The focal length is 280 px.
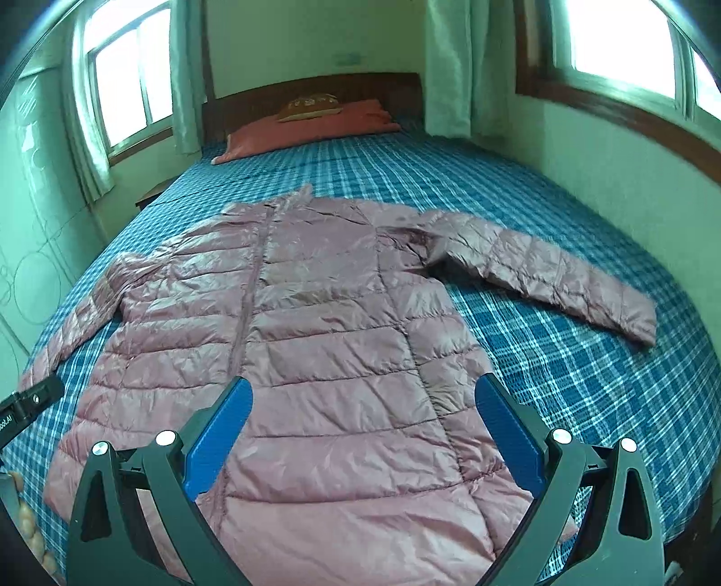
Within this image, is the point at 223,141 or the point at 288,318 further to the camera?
the point at 223,141

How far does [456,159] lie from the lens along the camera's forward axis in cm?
85.4

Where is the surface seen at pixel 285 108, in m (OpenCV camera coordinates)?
(-0.477, -1.212, 1.337)

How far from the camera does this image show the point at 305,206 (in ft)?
1.76

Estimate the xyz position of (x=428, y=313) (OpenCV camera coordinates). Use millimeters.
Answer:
(70, 7, 298)

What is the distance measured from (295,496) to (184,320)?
277 mm

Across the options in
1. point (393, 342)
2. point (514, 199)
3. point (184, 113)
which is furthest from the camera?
point (184, 113)

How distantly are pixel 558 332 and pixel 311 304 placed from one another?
0.30m

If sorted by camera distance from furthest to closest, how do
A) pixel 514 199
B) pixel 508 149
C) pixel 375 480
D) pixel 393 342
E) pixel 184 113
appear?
pixel 184 113
pixel 508 149
pixel 514 199
pixel 393 342
pixel 375 480

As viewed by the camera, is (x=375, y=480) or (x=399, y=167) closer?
(x=375, y=480)

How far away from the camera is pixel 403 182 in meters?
0.68

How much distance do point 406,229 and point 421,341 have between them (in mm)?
230

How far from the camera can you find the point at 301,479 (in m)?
0.17

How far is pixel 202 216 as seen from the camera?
2.084 feet

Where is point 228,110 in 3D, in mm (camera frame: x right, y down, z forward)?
(-974, -1414, 1456)

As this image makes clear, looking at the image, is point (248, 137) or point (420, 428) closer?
point (420, 428)

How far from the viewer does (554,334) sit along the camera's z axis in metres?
0.28

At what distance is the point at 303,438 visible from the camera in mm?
191

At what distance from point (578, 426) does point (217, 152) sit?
2117 millimetres

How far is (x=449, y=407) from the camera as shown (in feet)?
0.68

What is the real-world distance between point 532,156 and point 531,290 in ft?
2.57

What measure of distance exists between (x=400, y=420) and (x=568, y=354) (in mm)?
214

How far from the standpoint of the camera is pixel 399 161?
841mm
